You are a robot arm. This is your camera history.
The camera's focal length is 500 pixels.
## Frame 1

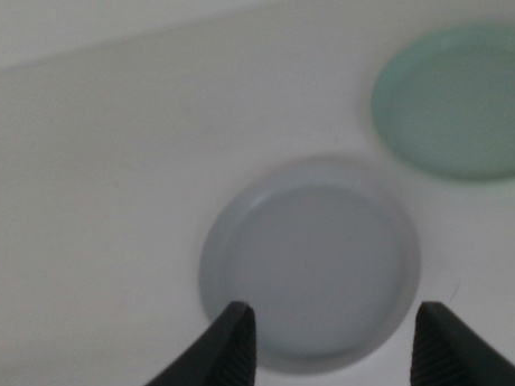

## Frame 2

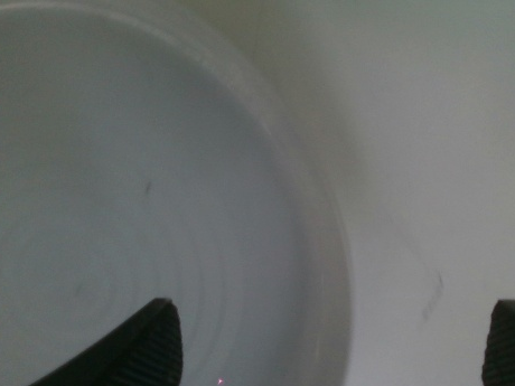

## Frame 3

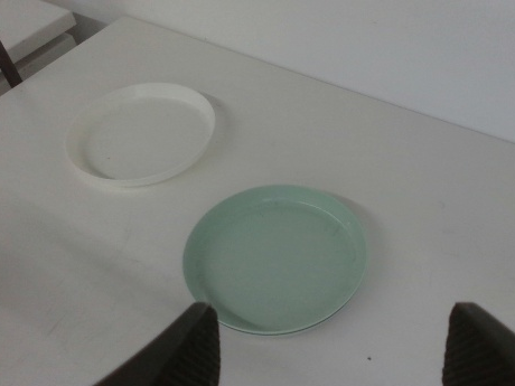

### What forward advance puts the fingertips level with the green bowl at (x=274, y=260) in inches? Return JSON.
{"estimate_in": 14.4}

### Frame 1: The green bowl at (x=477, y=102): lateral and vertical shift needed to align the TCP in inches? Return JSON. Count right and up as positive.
{"right_in": 5.7, "up_in": 0.0}

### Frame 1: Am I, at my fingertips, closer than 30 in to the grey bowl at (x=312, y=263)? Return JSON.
{"estimate": true}

